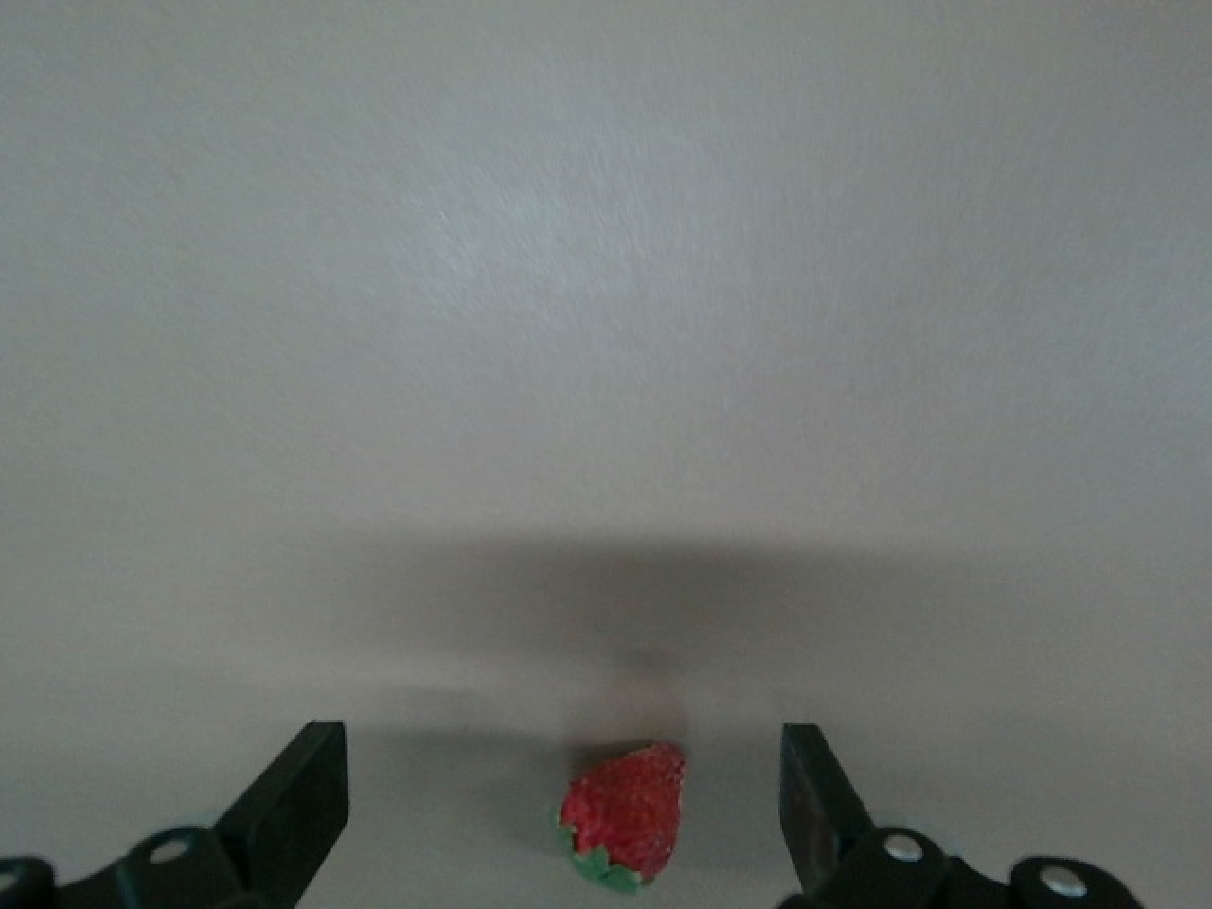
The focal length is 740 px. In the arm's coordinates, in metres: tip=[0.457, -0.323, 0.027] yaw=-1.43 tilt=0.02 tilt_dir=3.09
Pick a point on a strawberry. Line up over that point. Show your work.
Strawberry: pixel (625, 813)
Spot straight below the gripper: (573, 683)
Gap right in the image ≈ 0.014 m
Gap up in the image ≈ -0.021 m
Image right, in the arm's axes = (cos(yaw), sin(yaw)) = (cos(-1.43), sin(-1.43)) = (0.140, -0.990)
Image up, in the arm's axes = (-sin(yaw), cos(yaw)) = (0.990, 0.140)
Move = gap right × image right + gap up × image up = 0.014 × (0.140, -0.990) + (-0.021) × (0.990, 0.140) = (-0.019, -0.017) m
Goal = tip + move = (0.457, -0.323) + (-0.019, -0.017) = (0.438, -0.340) m
Distance to move = √((-0.019)² + (-0.017)²) = 0.025 m
Lined up already (within 0.02 m)? 0.025 ≥ 0.02, so no
